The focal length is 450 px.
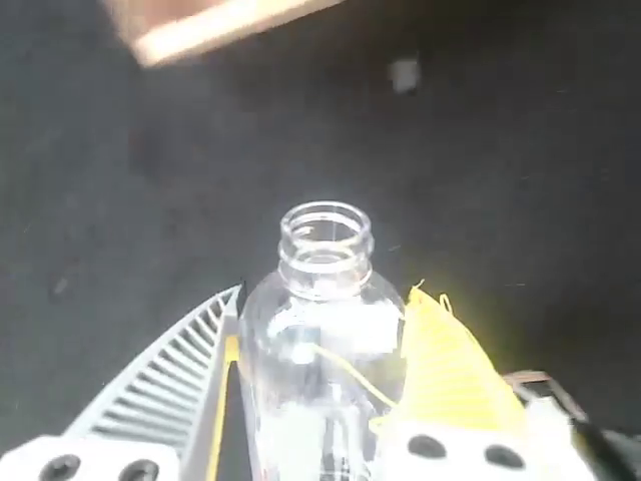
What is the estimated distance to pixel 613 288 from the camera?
0.20m

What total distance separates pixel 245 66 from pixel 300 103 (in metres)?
0.03

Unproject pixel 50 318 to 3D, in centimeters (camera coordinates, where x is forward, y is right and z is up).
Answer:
(24.8, -14.7, -4.3)

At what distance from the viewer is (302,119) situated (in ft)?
0.67

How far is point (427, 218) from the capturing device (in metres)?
0.21

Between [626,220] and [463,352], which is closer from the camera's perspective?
[463,352]

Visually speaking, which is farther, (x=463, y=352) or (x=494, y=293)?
(x=494, y=293)

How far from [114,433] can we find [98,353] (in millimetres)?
192

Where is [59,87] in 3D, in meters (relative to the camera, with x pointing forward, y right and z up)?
(0.220, -0.126, 0.073)

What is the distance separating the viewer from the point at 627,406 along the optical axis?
0.718 ft

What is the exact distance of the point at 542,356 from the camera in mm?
219

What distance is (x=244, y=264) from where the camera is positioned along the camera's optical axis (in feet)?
0.74

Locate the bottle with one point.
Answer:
[323,302]

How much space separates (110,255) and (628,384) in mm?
263

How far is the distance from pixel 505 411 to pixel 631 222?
0.509 ft

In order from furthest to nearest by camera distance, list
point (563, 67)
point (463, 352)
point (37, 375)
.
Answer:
point (37, 375)
point (563, 67)
point (463, 352)

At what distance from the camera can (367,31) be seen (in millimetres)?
192

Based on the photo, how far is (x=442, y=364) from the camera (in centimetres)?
10.2
